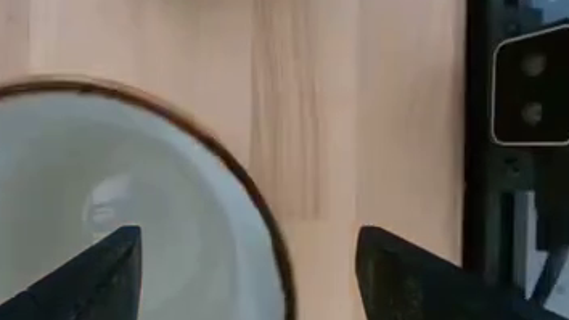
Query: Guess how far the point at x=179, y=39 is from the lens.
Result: 23.0 cm
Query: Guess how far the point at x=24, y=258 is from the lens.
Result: 19.5 cm
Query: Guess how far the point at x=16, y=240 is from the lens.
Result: 19.0 cm
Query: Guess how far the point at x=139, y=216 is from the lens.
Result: 20.9 cm
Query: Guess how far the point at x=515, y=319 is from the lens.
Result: 7.3 cm
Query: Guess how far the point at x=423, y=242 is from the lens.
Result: 25.9 cm
